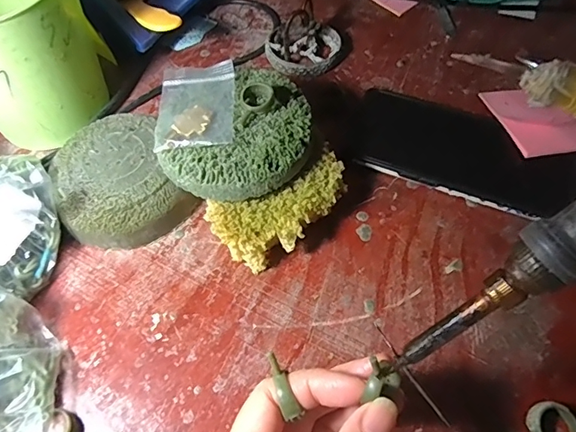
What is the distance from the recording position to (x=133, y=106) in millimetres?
379

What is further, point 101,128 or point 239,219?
point 101,128

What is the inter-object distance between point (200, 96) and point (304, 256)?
0.131 metres

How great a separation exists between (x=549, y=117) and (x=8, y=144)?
0.439 metres

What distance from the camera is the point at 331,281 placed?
0.294 metres

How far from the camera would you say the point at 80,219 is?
0.287 meters

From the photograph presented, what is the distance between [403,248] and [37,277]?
0.803 ft

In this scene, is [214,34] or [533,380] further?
[214,34]

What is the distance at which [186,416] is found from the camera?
248mm

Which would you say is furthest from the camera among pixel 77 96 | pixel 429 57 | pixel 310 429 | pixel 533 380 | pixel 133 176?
pixel 429 57

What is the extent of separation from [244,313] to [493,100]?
26.4cm

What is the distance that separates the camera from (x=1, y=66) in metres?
0.281

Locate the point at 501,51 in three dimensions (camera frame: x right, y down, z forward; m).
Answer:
(0.191, -0.148, 0.415)

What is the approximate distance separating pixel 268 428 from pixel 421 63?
0.339 meters

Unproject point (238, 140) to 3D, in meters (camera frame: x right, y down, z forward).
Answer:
(-0.032, -0.048, 0.278)

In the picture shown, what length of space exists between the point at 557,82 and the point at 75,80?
1.041ft

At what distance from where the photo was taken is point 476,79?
0.397 m

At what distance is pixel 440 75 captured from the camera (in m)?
0.401

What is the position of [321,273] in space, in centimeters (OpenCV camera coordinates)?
(2.2, 3.8, 29.8)

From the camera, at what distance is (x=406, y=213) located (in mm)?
323

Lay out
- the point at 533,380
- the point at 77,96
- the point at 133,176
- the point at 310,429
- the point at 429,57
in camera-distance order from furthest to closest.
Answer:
1. the point at 429,57
2. the point at 77,96
3. the point at 133,176
4. the point at 533,380
5. the point at 310,429

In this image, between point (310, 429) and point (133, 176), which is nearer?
point (310, 429)

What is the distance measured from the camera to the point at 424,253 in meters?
0.306
